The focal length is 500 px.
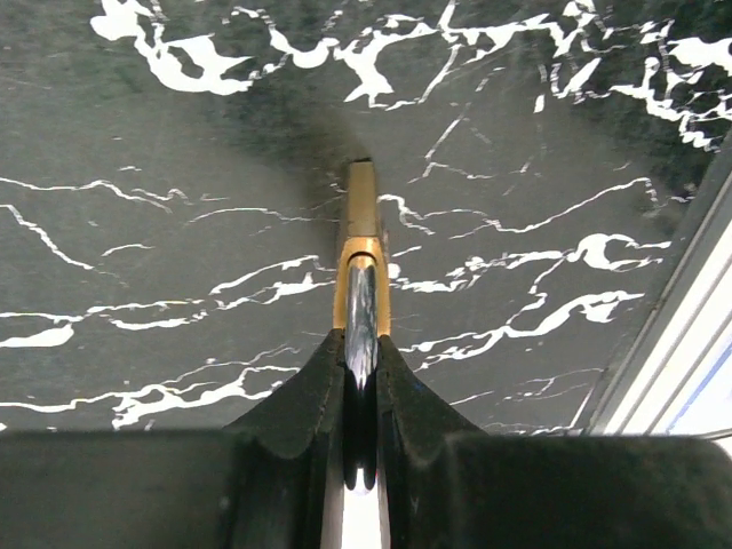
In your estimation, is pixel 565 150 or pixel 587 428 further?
pixel 587 428

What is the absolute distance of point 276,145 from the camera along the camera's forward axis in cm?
16.4

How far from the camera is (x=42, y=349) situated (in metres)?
0.196

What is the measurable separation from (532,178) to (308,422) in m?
0.152

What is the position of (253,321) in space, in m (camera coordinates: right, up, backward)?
(-0.048, -0.020, -0.211)

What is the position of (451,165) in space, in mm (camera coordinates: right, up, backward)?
(32, 40, -184)

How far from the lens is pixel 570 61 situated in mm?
167

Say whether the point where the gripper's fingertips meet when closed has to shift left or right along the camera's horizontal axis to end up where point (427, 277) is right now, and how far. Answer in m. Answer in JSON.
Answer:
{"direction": "right", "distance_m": 0.028}

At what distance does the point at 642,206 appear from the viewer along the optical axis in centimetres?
21.8

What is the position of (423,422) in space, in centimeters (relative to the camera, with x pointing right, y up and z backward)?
(0.9, -2.4, -7.8)

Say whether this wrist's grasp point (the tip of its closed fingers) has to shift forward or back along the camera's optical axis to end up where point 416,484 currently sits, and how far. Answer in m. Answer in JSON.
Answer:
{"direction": "back", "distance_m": 0.104}

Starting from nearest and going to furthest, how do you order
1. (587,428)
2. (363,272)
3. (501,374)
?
(363,272) < (501,374) < (587,428)

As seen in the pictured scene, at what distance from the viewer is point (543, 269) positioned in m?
0.231

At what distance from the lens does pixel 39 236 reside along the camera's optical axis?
0.543 ft

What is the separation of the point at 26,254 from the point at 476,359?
207 millimetres

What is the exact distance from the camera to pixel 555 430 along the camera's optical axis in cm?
33.9

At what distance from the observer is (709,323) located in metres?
0.298

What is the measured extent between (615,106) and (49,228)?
0.205 meters

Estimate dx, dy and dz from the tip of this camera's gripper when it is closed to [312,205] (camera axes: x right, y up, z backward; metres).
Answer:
(-0.018, 0.044, -0.032)

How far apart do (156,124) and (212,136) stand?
17mm

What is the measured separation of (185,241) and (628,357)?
0.880ft

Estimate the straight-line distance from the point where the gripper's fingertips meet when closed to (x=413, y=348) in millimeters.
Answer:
102

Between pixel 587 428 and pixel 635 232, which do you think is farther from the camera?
pixel 587 428

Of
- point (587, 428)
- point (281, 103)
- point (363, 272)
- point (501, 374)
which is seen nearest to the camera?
point (363, 272)

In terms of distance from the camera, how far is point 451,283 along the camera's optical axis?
223 mm

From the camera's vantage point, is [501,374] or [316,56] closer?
[316,56]

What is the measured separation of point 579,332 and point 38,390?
265 mm
